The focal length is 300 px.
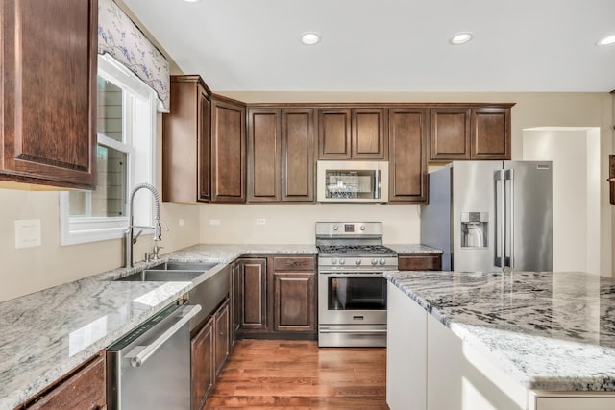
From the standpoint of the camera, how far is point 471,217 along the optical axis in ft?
9.00

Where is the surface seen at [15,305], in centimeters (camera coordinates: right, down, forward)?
(-111, 38, 116)

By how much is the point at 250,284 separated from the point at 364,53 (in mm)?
2367

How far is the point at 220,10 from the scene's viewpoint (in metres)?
2.07

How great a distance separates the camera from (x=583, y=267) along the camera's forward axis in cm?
369

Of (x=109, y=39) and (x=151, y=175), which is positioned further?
(x=151, y=175)

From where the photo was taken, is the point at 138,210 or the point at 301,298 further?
the point at 301,298

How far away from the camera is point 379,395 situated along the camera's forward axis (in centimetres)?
211

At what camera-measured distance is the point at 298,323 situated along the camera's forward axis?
9.64 feet

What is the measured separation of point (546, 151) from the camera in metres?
3.83

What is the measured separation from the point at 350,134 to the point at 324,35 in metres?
1.10

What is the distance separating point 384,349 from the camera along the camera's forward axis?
283 cm

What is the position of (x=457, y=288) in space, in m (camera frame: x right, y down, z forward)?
(0.69, 0.38, 1.39)

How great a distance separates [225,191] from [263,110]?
957mm

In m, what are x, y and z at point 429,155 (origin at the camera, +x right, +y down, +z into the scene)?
(1.30, -0.54, 3.26)

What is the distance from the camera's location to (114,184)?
219 cm

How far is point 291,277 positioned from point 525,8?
276 cm

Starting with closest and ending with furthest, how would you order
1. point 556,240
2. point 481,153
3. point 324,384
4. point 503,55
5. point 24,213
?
point 24,213 < point 324,384 < point 503,55 < point 481,153 < point 556,240

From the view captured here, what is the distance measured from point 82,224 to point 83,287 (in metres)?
0.46

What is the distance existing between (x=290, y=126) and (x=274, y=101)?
48 cm

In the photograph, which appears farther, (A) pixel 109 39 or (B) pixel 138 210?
(B) pixel 138 210

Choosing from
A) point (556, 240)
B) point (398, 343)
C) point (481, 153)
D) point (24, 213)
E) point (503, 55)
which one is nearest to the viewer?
point (24, 213)

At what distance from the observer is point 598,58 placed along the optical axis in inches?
109
